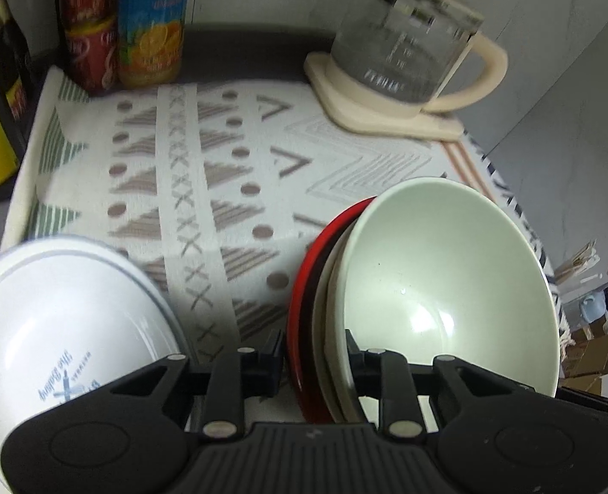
The camera sees the spot at x=150, y=285 at a depth of 177 millimeters.
Relative to the camera, the spot at x=271, y=282 sits at a depth of 243 millimeters.
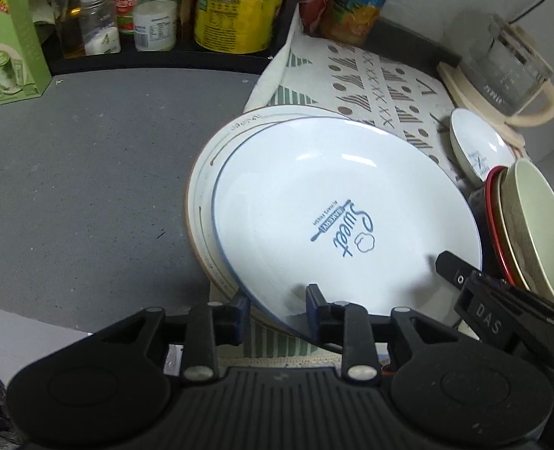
The camera sees the spot at x=334, y=126 at a depth of 214 millimeters.
Relative to the camera, the spot at x=132, y=51 sits at a depth of 256 millimeters.
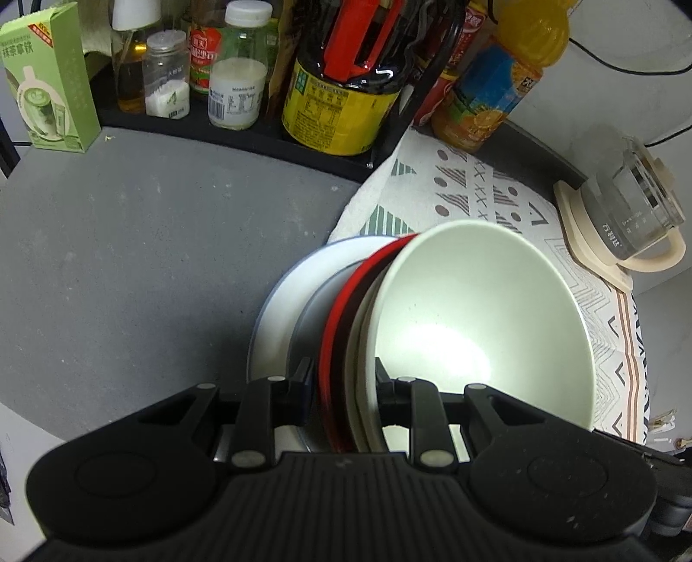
The camera sees the spot at x=123, y=101 at a depth of 240 millimeters.
Relative to the camera, the spot at x=357, y=359 sits at a depth of 112 millimeters.
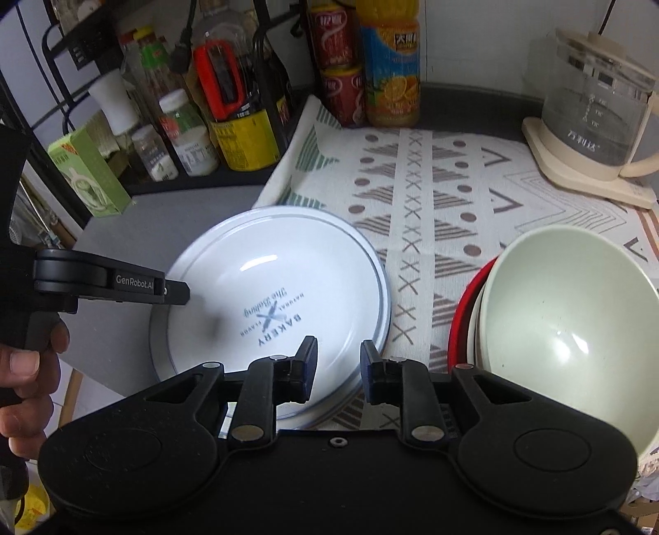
The camera sees the spot at x=444, y=196 at a depth of 319 millimeters.
Relative to the camera, the spot at x=268, y=377 sits at a depth of 81 millimeters.
